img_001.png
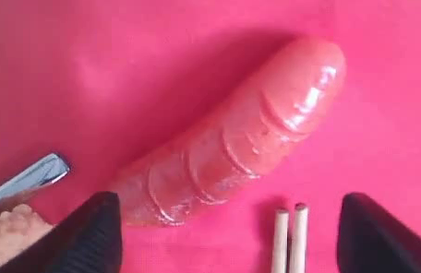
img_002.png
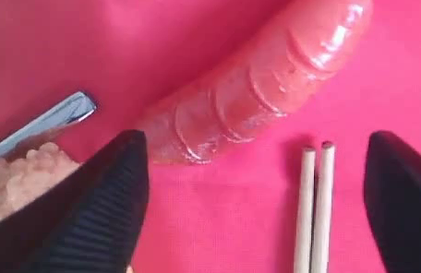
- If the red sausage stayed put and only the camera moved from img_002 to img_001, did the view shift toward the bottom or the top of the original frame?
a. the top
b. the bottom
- a
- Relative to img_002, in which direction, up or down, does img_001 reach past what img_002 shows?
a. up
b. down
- a
